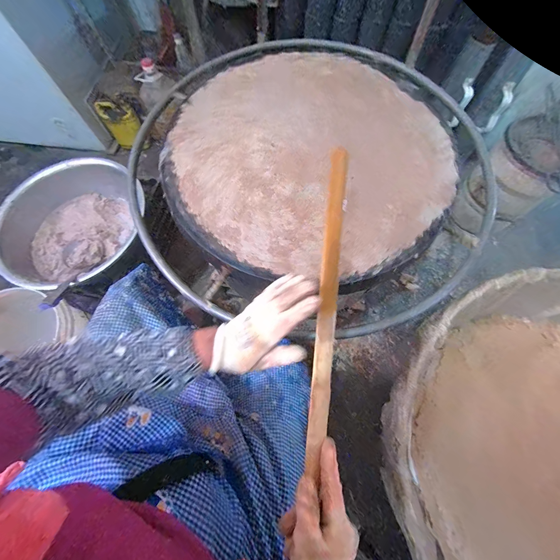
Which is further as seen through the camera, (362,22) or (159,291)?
(362,22)

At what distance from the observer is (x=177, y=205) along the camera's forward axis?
52.4 cm

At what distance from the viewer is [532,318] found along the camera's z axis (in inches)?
26.62

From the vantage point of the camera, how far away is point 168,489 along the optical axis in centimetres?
32.7

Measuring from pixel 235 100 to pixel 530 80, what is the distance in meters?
1.19

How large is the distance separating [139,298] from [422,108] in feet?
2.47

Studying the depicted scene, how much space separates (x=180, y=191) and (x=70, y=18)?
3.645ft

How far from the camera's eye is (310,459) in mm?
308

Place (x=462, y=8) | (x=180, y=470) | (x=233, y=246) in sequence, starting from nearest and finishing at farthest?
1. (x=180, y=470)
2. (x=233, y=246)
3. (x=462, y=8)

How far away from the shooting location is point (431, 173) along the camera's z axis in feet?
1.84

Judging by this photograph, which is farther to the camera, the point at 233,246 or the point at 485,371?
the point at 485,371

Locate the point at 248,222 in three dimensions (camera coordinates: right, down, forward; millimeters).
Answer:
(-61, -113, 517)

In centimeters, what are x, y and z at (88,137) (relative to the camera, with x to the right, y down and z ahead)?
(-92.3, -68.9, 127.6)

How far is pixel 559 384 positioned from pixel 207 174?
3.177 feet

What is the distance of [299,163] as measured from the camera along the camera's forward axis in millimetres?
564

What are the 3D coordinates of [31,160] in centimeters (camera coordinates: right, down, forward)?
(-123.9, -59.6, 132.0)

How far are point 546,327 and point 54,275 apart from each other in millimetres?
1346

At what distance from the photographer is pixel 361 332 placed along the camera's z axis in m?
0.47

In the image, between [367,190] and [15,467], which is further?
[367,190]

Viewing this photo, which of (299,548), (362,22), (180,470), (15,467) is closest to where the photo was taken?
(15,467)

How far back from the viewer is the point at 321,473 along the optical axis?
0.30 m

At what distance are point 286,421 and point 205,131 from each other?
2.066 feet

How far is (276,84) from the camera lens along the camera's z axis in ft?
2.10
